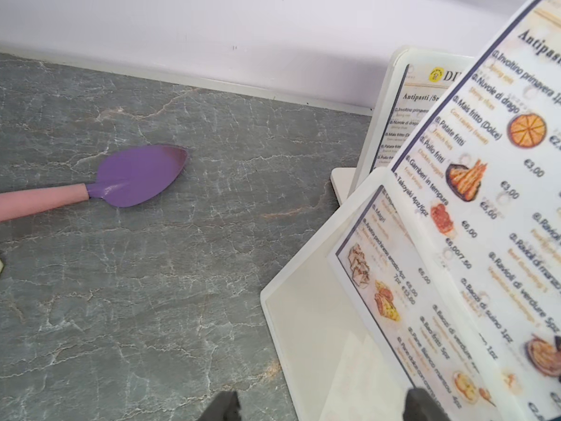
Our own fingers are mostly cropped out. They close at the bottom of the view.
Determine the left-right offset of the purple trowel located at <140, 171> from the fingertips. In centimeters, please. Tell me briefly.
Just about 20.9 cm to the left.
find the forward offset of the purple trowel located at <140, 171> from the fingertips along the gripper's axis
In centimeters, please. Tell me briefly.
The purple trowel located at <140, 171>: 30.5 cm.
